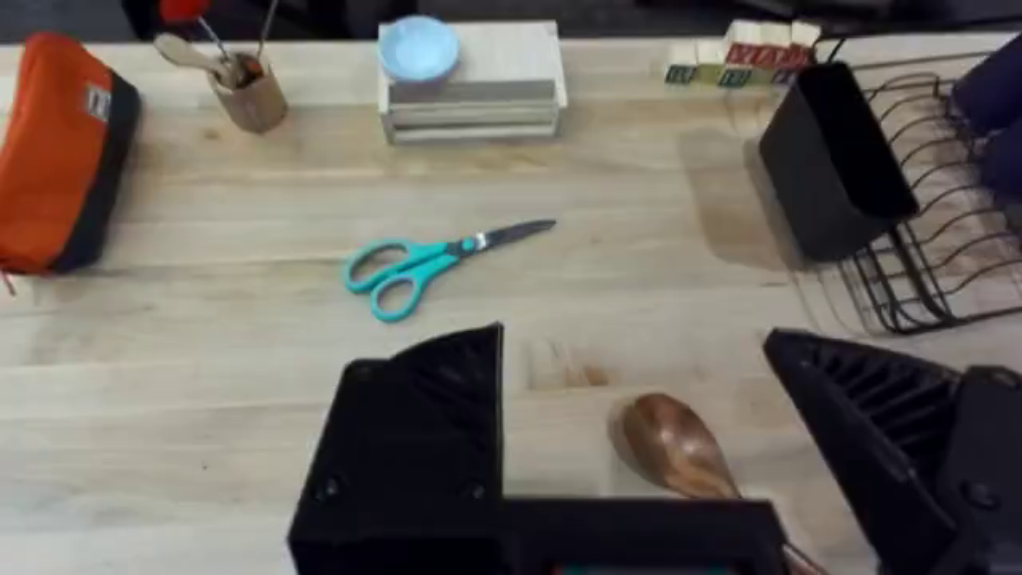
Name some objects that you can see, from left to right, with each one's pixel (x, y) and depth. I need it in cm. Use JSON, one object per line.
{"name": "orange pouch", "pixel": [71, 126], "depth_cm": 52.5}
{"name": "small wooden spoon", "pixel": [181, 53], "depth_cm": 52.6}
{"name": "wooden utensil cup", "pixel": [257, 107], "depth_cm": 57.3}
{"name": "light blue bowl", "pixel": [414, 48], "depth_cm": 56.8}
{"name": "teal scissors", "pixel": [420, 264], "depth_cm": 54.6}
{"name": "white wooden box", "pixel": [508, 80], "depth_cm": 57.9}
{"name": "small wooden spoon", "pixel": [668, 440], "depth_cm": 47.5}
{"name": "wooden alphabet block", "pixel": [677, 74], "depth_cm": 64.2}
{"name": "wooden alphabet block", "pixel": [730, 77], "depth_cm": 64.4}
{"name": "wooden alphabet block", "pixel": [736, 55], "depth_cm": 61.7}
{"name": "wooden alphabet block", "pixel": [783, 77], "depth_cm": 64.6}
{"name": "wooden alphabet block", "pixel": [796, 56], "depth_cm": 62.0}
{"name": "wooden alphabet block", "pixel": [802, 34], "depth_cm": 61.1}
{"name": "black plastic utensil holder", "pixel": [839, 184], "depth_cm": 46.5}
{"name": "black wire dish rack", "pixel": [957, 262], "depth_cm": 58.7}

